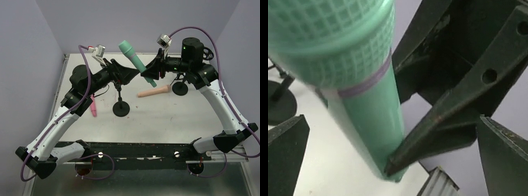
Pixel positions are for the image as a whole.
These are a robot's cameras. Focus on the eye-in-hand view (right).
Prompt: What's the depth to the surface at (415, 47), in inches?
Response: About 7.5 inches from the camera.

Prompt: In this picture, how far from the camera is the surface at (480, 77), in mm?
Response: Its depth is about 173 millimetres.

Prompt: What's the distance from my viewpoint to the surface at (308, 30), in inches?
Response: Maybe 2.9 inches.

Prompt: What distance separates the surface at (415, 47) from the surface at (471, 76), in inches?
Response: That's roughly 1.6 inches.

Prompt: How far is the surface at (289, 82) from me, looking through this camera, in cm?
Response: I'd estimate 60.6 centimetres.

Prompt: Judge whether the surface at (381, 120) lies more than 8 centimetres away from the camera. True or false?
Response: true

